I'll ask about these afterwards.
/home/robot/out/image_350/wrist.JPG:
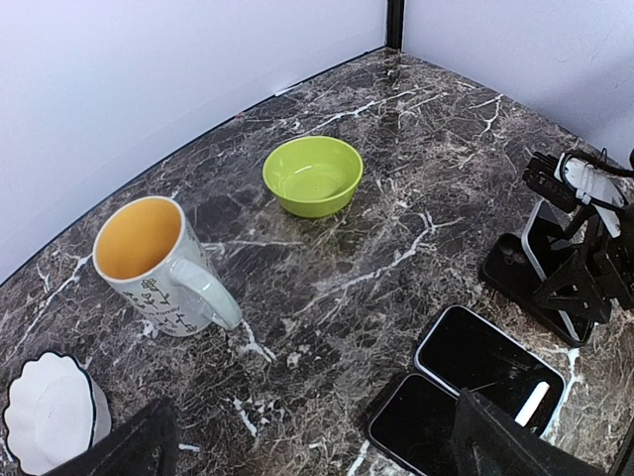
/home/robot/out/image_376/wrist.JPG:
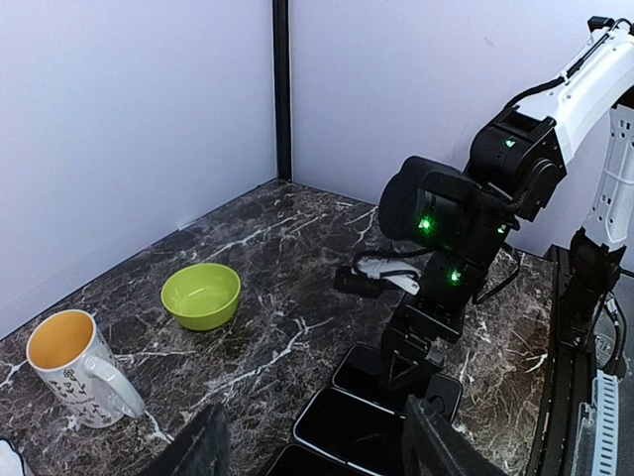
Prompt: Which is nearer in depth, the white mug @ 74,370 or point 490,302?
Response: white mug @ 74,370

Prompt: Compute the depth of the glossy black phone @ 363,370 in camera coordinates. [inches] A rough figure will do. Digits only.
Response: 15

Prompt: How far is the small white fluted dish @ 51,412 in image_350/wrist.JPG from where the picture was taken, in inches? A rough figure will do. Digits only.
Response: 10

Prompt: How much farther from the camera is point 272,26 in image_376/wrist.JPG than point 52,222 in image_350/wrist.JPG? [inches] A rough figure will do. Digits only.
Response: 13

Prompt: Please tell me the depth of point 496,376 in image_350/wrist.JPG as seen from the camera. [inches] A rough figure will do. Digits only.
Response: 10

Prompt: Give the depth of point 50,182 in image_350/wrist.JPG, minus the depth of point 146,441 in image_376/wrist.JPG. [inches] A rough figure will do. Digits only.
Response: 4

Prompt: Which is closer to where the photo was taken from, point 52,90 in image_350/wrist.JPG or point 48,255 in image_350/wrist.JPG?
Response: point 52,90 in image_350/wrist.JPG

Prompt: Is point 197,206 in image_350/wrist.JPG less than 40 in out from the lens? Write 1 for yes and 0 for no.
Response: 1

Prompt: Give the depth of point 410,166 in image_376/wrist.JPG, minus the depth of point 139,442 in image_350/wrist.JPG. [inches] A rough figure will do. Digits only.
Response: 8

